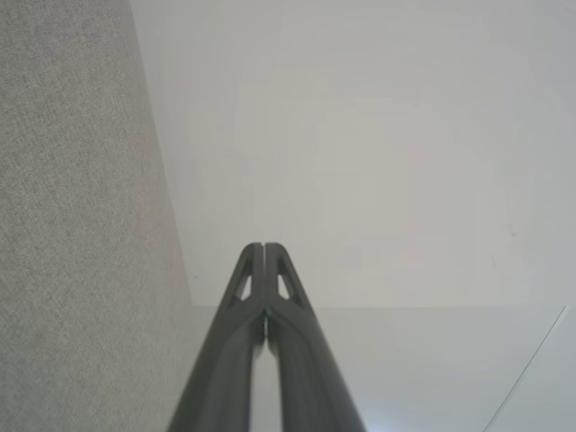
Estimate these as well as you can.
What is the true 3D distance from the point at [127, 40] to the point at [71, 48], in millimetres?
111mm.
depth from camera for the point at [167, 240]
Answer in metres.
0.427m.
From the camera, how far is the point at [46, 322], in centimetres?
19.3cm.
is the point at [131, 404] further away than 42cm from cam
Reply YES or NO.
NO.
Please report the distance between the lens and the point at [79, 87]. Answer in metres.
0.221m.
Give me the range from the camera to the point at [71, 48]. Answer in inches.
8.2in.
